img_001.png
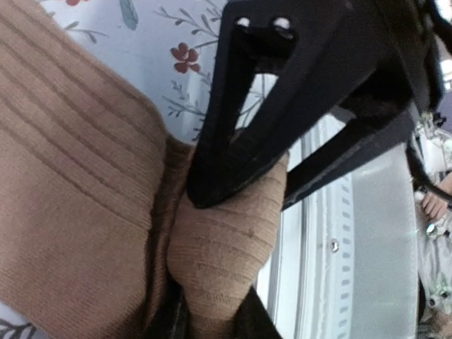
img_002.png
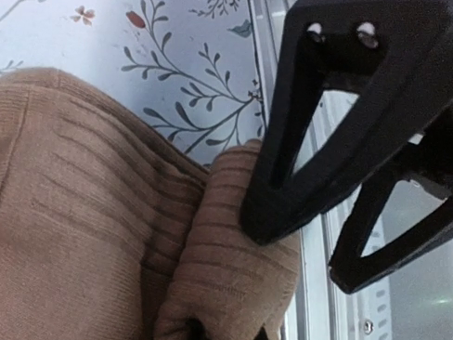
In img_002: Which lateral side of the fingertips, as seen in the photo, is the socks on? Left
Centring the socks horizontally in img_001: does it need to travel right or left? Right
